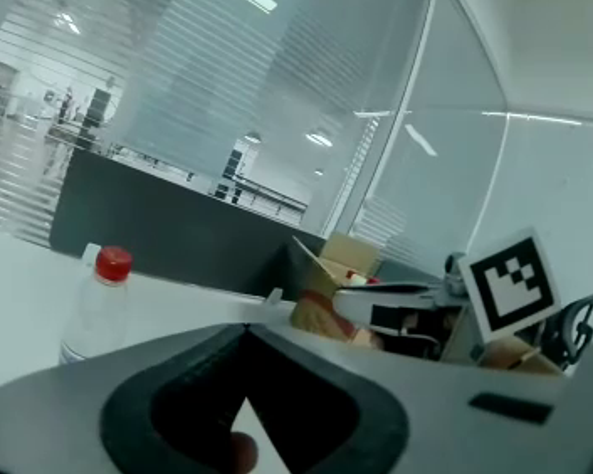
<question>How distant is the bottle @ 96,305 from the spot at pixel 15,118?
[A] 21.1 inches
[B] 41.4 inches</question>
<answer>A</answer>
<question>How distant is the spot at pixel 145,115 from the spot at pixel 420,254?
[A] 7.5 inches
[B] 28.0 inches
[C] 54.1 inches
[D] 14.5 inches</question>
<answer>C</answer>
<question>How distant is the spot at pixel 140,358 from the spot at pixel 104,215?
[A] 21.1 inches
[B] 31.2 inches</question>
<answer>A</answer>
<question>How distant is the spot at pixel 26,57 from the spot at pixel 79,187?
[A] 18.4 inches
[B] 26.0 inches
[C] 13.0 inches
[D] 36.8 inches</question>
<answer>C</answer>
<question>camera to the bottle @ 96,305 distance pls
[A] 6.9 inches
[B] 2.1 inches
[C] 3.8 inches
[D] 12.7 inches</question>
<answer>A</answer>
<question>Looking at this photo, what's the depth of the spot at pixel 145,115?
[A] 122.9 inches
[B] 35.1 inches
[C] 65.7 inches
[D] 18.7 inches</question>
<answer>D</answer>
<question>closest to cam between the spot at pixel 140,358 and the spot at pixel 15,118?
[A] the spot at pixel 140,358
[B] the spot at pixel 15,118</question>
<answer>A</answer>
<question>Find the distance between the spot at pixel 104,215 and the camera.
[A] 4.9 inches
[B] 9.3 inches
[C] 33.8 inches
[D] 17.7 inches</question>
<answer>D</answer>
